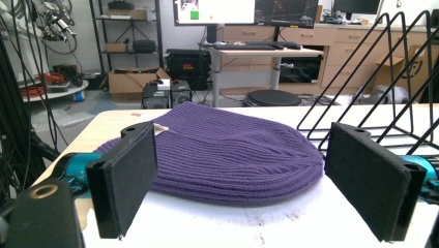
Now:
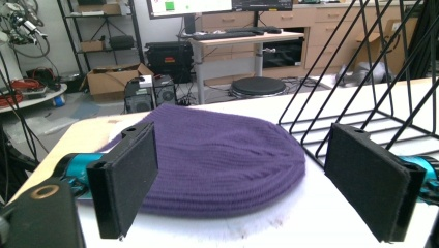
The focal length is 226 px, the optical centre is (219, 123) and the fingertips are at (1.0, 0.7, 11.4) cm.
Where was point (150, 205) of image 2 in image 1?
[174, 186]
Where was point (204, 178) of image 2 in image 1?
[226, 168]
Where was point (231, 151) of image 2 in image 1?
[251, 147]
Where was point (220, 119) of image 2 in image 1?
[240, 119]
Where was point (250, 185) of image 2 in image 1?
[270, 178]
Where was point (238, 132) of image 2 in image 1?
[258, 132]
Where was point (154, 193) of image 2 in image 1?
[179, 176]
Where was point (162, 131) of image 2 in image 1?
[185, 125]
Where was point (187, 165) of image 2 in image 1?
[210, 156]
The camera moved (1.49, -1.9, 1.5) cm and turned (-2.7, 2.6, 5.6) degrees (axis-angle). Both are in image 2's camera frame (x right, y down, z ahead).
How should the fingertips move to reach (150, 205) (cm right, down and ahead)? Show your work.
Match in image 1: (174, 186)
Lens distortion: small
With the camera's turn undone = (174, 186) rotated by (2.7, -2.6, -5.6) degrees = (170, 180)
Parallax in y = 180 - 205 = -25 px
Pixels from centre = 180 - 123 = 57 px
Depth = (focal length × move down - pixels from centre × move ahead) / parallax = (226 × (-1.9) - 57 × 1.5) / (-25) = (-429.4 - 85.5) / (-25) = -514.9 / (-25) = 20.6 cm
Right of the camera = (x - centre x) × depth / focal length = (150 - 219) × 20.6 / 226 = -6.3 cm
Down from the camera = (y - centre y) × depth / focal length = (205 - 123) × 20.6 / 226 = 7.5 cm
Offset = (right, down, depth) - fingertips = (-6.3, 7.5, 20.6) - (1.0, 0.7, 11.4) = (-7.3, 6.8, 9.2) cm
Between the fingers? no
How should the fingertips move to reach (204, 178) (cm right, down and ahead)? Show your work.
Match in image 1: (226, 168)
Lens distortion: small
With the camera's turn undone = (226, 168) rotated by (2.7, -2.6, -5.6) degrees = (220, 157)
Parallax in y = 157 - 178 = -21 px
Pixels from centre = 157 - 123 = 34 px
Depth = (focal length × move down - pixels from centre × move ahead) / parallax = (226 × (-1.9) - 34 × 1.5) / (-21) = (-429.4 - 51) / (-21) = -480.4 / (-21) = 22.9 cm
Right of the camera = (x - centre x) × depth / focal length = (204 - 219) × 22.9 / 226 = -1.5 cm
Down from the camera = (y - centre y) × depth / focal length = (178 - 123) × 22.9 / 226 = 5.6 cm
Offset = (right, down, depth) - fingertips = (-1.5, 5.6, 22.9) - (1.0, 0.7, 11.4) = (-2.5, 4.9, 11.5) cm
Between the fingers? no
